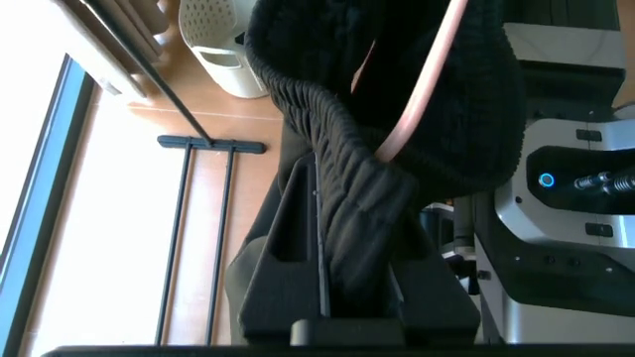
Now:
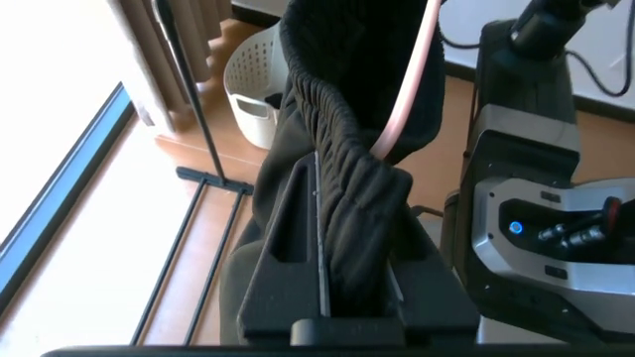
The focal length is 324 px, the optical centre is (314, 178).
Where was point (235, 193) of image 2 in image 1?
[226, 153]
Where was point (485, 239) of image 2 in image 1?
[512, 205]
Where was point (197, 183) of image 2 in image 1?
[184, 150]
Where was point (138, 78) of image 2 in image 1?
[83, 46]
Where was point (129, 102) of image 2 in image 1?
[84, 73]
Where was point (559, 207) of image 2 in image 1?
[600, 147]
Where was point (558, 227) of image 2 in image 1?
[600, 176]
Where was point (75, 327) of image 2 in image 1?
[104, 311]
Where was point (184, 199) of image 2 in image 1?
[176, 170]
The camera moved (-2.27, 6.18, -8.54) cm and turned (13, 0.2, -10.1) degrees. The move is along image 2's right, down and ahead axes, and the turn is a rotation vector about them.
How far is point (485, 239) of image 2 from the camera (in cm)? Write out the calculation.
In image 1: (512, 205)
Lens distortion: small
Corrected for the turn = (512, 205) rotated by (-13, -0.2, 10.1) degrees = (507, 318)
Shift in y = 318 - 239 = 79 px
Pixels from centre = 318 - 178 = 140 px
Depth = (focal length × move down - pixels from centre × move ahead) / shift = (324 × 6.18 - 140 × (-8.54)) / 79 = (2002.32 - (-1195.6)) / 79 = 3197.92 / 79 = 40.5 cm
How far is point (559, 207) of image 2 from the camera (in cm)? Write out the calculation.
In image 1: (600, 147)
Lens distortion: small
Corrected for the turn = (600, 147) rotated by (-13, -0.2, 10.1) degrees = (599, 272)
Shift in y = 272 - 207 = 65 px
Pixels from centre = 272 - 178 = 94 px
Depth = (focal length × move down - pixels from centre × move ahead) / shift = (324 × 6.18 - 94 × (-8.54)) / 65 = (2002.32 - (-802.76)) / 65 = 2805.08 / 65 = 43.2 cm
